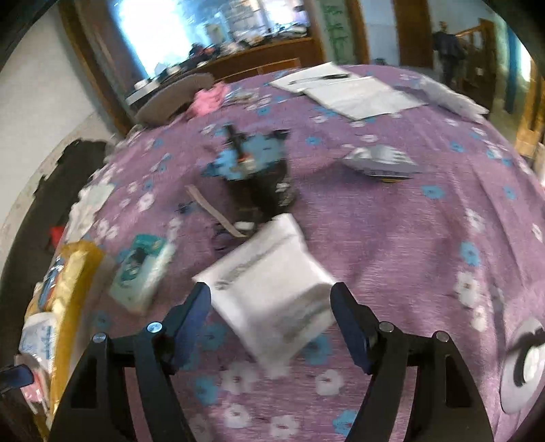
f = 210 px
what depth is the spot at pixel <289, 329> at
Close to 0.111 m.
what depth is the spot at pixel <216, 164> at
Close to 0.153 m.
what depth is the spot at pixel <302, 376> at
Close to 0.097 m.
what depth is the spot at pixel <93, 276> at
Close to 0.162 m.
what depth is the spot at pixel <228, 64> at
Close to 0.787 m.
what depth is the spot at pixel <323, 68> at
Close to 0.406 m.
